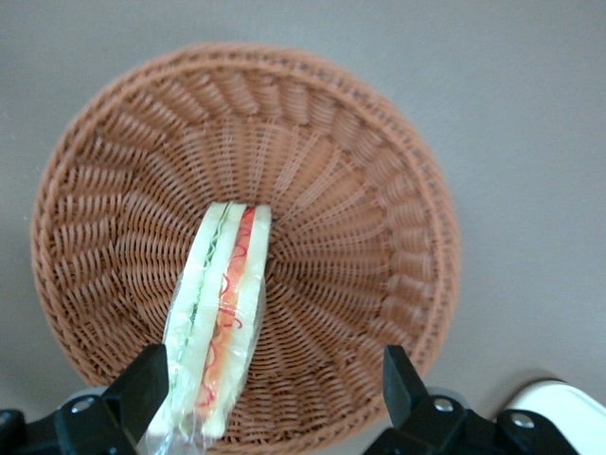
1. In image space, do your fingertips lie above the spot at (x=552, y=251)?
No.
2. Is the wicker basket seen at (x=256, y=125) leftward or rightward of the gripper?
Looks like left.
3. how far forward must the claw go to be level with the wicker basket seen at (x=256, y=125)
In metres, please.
Around 0.129 m to go.
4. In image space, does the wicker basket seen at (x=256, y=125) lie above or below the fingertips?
The wicker basket seen at (x=256, y=125) appears above the fingertips in the picture.
